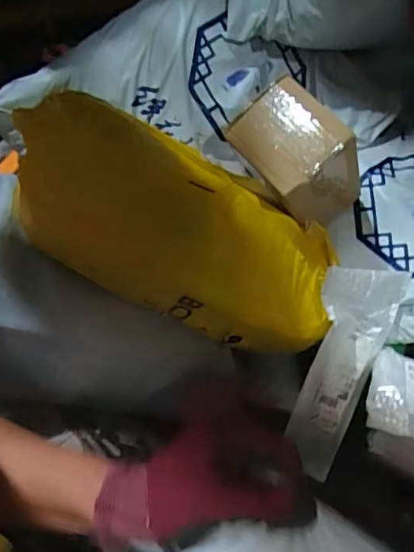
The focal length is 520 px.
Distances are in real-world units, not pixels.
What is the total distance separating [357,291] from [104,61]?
0.405 m

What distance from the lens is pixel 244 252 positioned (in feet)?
1.844

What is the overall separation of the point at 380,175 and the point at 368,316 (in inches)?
7.77

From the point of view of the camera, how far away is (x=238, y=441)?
0.995 feet

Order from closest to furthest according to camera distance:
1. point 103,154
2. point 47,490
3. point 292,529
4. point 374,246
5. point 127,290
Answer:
point 292,529 < point 47,490 < point 103,154 < point 127,290 < point 374,246

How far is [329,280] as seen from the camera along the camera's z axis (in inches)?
22.65

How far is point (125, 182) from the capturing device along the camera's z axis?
20.18 inches

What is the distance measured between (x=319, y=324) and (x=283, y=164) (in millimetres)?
191

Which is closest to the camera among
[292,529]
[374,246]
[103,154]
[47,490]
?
[292,529]

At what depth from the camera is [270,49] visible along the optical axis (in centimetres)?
71.0

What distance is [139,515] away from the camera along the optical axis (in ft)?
0.994

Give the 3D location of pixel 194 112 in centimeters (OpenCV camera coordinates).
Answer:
(-1.6, -21.3, 68.1)

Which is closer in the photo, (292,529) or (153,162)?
(292,529)

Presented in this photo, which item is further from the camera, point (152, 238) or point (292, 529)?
point (152, 238)

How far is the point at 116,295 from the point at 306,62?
1.397 ft

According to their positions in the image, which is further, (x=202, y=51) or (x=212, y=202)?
(x=202, y=51)

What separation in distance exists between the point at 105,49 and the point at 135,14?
6.1 cm

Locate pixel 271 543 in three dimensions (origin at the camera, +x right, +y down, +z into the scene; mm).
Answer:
(36, 150, 287)

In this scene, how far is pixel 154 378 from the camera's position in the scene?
573mm

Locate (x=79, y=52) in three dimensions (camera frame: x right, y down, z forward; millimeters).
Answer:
(-150, -263, 615)

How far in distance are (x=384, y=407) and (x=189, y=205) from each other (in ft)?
1.021

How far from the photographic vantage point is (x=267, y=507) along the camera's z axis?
0.286 metres

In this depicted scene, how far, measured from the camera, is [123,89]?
25.45 inches
